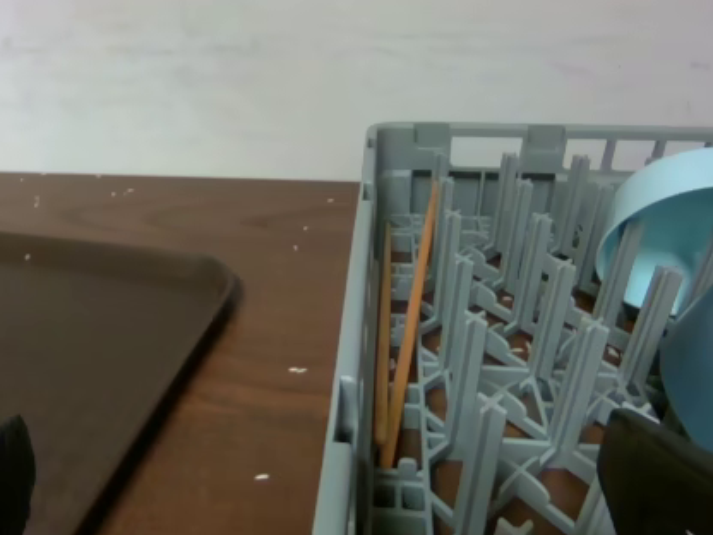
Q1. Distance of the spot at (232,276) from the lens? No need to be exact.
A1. 43 cm from the camera.

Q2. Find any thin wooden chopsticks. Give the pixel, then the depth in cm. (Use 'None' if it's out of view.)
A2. (412,321), 35 cm

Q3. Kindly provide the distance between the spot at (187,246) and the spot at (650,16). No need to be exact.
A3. It's about 47 cm.

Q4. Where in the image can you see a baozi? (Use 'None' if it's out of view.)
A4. None

